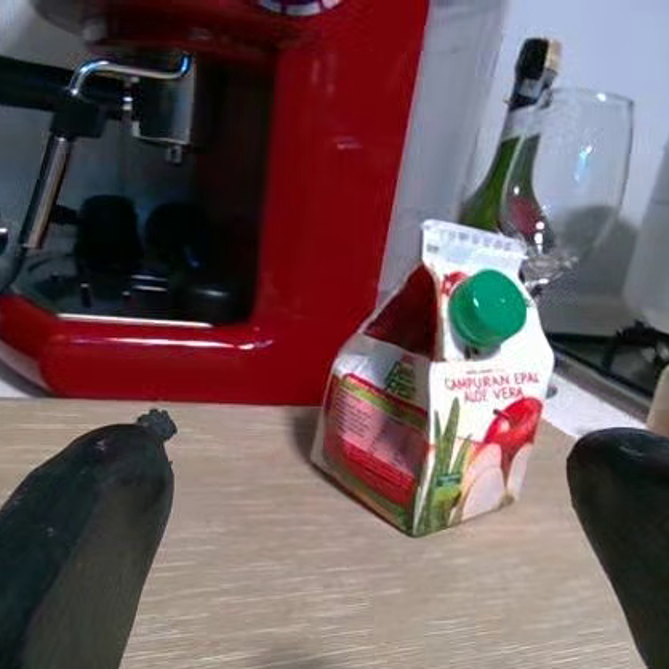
Can I get the width of the green cap at 487,303? Use mm.
about 30 millimeters
Teleop here, how wide is the juice carton at 440,380 so I can set the jaws? Use mm.
about 87 millimeters
Where along the depth axis is the green cap at 487,303, counting from the camera? Use mm.
about 244 millimeters
